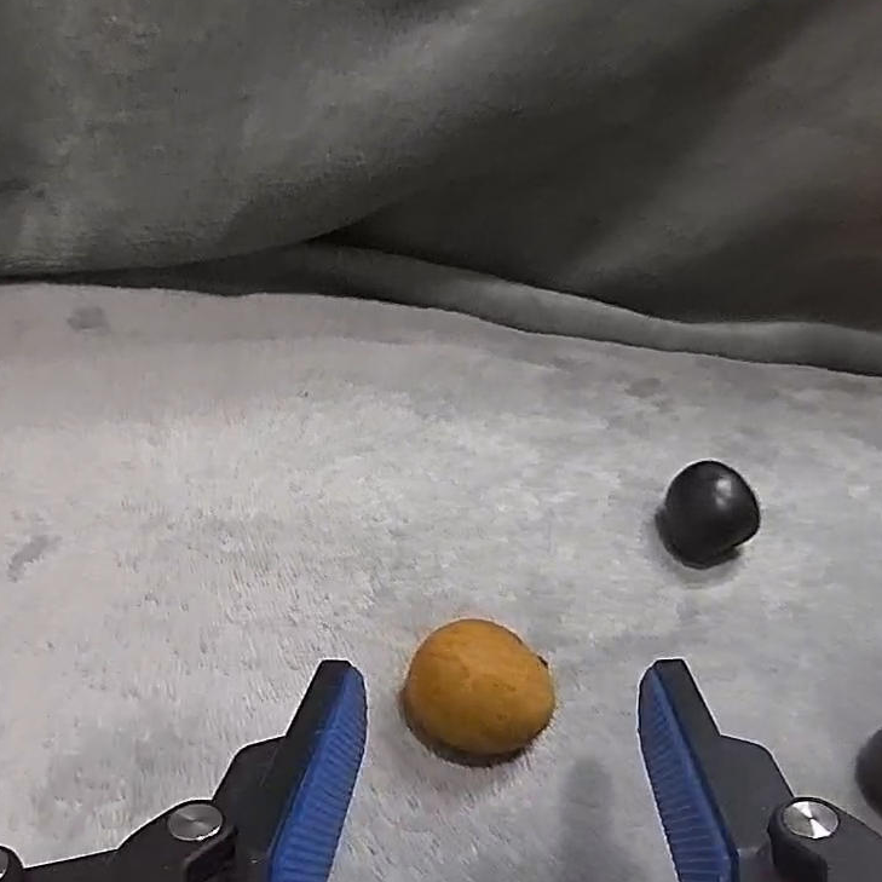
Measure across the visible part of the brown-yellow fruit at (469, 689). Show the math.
Actual span ≈ 3.0 cm
Opposite edges: (414, 652), (539, 735)
Apparent span = √((539 − 414)² + (735 − 652)²) = 150 px
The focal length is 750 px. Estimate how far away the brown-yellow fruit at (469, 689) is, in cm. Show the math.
Distance = focal length × actual span / apparent span = 750 × 3.0 / 150 = 15.0 cm
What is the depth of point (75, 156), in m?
0.19
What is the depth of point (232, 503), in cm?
17.6
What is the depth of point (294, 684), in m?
0.15
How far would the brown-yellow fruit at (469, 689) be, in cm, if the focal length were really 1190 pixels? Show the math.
Distance = focal length × actual span / apparent span = 1190 × 3.0 / 150 = 23.8 cm
